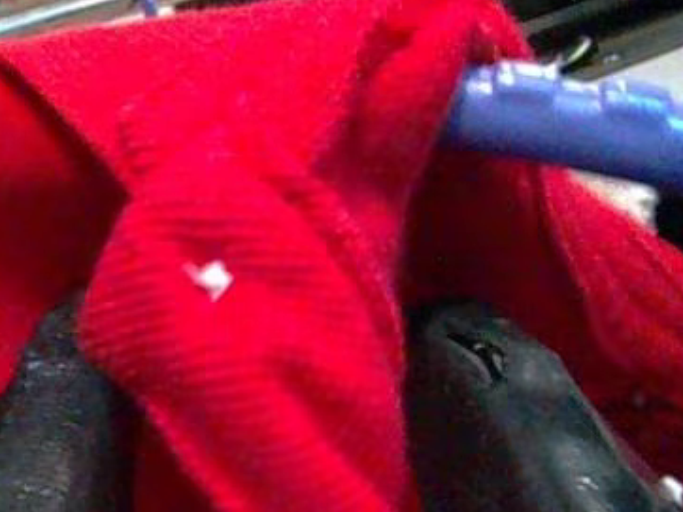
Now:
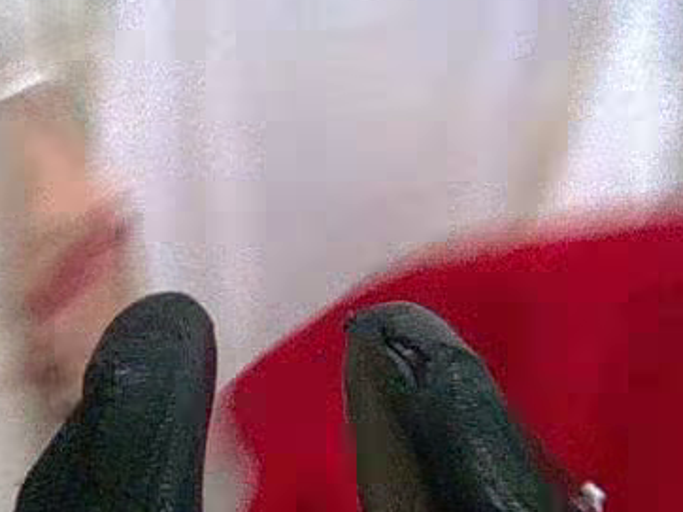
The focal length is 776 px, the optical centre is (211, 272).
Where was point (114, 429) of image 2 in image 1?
on the gripper
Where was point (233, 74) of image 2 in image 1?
hidden
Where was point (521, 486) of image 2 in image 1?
on the gripper
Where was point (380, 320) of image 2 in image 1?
on the gripper
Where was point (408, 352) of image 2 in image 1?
on the gripper
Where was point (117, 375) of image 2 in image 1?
on the gripper
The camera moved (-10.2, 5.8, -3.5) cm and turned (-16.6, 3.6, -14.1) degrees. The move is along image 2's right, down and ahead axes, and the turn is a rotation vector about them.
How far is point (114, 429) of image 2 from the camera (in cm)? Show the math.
Same point in image 1: it moves with the camera, so can't triangulate
Depth by eye: about 6.9 cm
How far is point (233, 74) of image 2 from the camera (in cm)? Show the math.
Same point in image 1: hidden, so can't triangulate
Depth by eye: about 53.6 cm
